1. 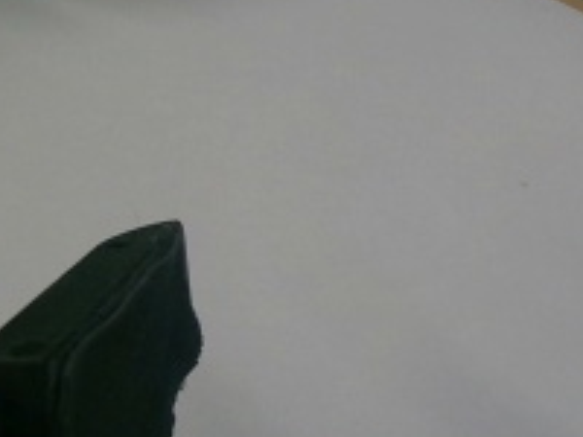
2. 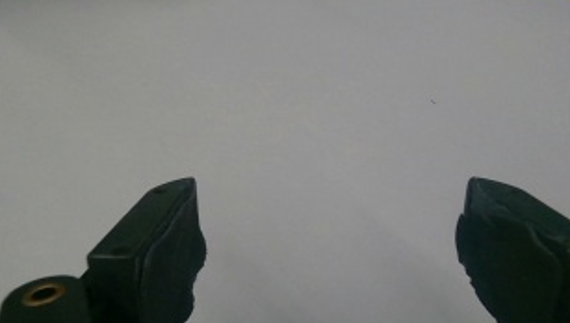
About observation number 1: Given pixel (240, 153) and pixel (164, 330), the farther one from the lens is pixel (240, 153).
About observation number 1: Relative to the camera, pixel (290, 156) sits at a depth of 255 mm.
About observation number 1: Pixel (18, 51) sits 287 mm from the camera.
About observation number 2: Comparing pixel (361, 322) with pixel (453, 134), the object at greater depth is pixel (453, 134).
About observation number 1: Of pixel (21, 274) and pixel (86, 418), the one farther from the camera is pixel (21, 274).
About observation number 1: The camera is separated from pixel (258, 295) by 198 mm.
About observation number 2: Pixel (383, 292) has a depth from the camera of 151 mm.
